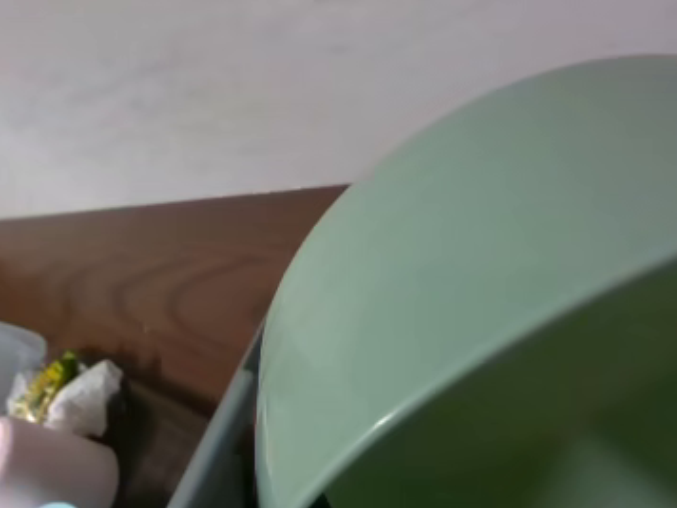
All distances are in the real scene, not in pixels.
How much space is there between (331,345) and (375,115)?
0.320 meters

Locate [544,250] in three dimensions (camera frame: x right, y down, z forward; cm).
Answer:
(2.0, 0.0, 6.4)

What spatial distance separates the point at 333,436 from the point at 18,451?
36.9 centimetres

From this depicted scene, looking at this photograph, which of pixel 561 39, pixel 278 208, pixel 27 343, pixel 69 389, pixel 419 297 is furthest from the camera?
pixel 27 343

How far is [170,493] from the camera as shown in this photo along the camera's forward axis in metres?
0.375

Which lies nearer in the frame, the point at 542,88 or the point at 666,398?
the point at 542,88

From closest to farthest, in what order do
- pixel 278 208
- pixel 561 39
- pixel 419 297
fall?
1. pixel 419 297
2. pixel 561 39
3. pixel 278 208

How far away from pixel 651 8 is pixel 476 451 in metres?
0.205

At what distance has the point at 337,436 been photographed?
0.215 feet

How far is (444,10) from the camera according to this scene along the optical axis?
30.0 cm

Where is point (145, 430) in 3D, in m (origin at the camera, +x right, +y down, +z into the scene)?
(-0.138, 0.127, 0.423)

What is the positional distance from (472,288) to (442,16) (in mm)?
266

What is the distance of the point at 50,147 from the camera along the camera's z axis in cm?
60.0

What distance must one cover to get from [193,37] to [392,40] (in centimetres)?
13.0

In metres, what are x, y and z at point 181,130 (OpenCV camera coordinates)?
(-0.124, -0.097, 0.477)

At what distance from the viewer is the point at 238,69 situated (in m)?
0.389

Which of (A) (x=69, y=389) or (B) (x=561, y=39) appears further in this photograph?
(A) (x=69, y=389)

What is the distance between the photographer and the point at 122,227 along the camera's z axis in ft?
2.096

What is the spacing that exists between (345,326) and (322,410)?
0.035 ft

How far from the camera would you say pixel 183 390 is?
1.405 ft

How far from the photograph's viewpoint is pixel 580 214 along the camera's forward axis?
2.60 inches

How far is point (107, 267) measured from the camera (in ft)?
1.995

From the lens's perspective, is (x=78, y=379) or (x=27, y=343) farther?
(x=27, y=343)
